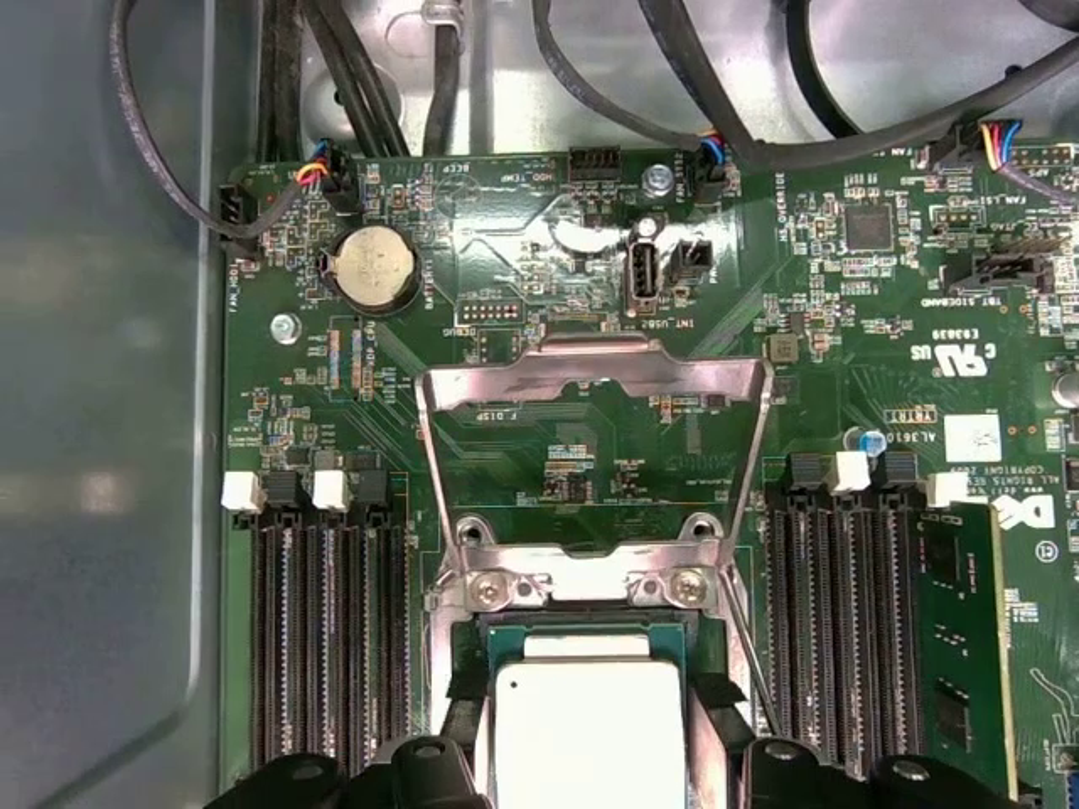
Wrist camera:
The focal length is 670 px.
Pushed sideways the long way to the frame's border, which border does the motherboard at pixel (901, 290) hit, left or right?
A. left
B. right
A
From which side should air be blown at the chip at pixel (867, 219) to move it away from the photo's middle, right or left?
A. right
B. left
B
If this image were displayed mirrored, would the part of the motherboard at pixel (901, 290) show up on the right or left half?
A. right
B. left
B
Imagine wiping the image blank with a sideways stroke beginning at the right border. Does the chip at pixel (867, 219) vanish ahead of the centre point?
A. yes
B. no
A
